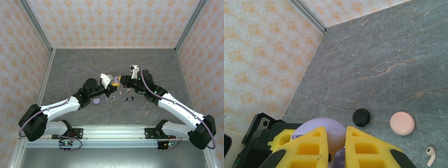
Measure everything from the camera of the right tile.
Question: Looking at this photo, what's the depth of the pale earbud at pixel (431, 155)?
Answer: about 24.3 cm

Question: distance the pink disc case at pixel (402, 123) and the black disc case at pixel (361, 117)
Answer: about 10.2 cm

Question: What's the range from the camera to the black disc case at pixel (361, 117)?
Answer: about 35.4 cm

Question: Work out which of the pink disc case at pixel (402, 123) and the point at (294, 31) is closer to the camera.
Answer: the pink disc case at pixel (402, 123)

Question: Tell me how far into the scene the point at (351, 135) sits, measured from the camera.
Answer: about 7.9 cm

Question: What's the depth to the point at (286, 61)?
Answer: about 72.9 cm

